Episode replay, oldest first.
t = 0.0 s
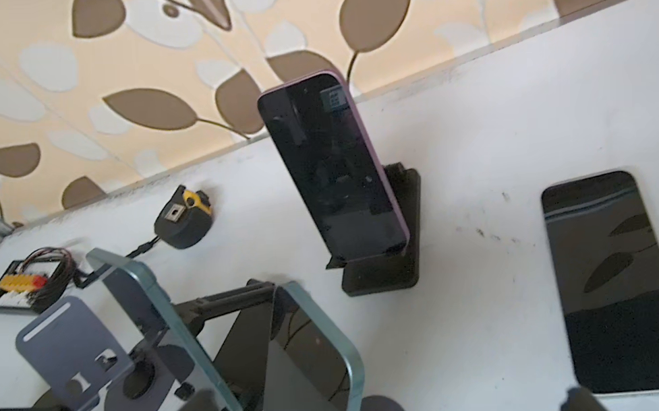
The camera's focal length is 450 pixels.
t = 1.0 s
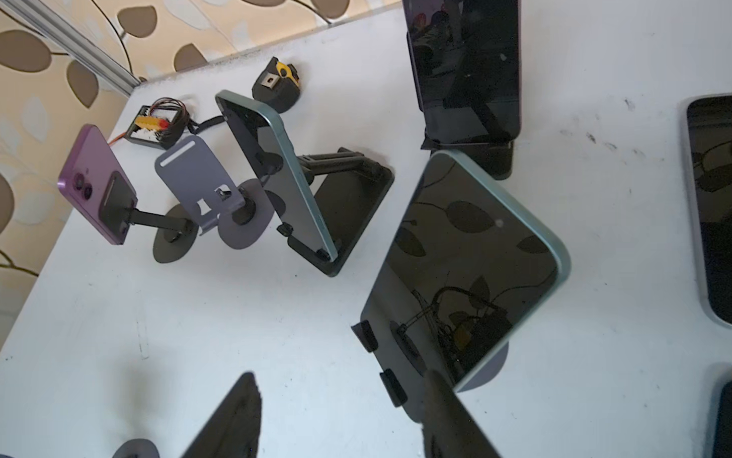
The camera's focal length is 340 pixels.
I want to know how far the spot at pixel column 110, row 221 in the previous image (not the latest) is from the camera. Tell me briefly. Looks like 70.2 cm.
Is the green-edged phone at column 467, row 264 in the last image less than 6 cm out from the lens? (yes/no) no
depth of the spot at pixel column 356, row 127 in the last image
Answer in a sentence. It's 38.1 cm away.
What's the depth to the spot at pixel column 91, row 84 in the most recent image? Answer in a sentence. It's 65.3 cm away.
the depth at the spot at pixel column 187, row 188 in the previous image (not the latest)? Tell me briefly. 58.5 cm from the camera.
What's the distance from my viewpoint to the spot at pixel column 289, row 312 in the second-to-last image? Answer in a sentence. Its depth is about 24.3 cm.
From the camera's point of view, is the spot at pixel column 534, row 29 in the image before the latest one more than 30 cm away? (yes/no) yes
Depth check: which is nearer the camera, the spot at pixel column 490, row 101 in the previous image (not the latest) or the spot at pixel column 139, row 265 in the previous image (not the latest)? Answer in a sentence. The nearer one is the spot at pixel column 139, row 265 in the previous image (not the latest).
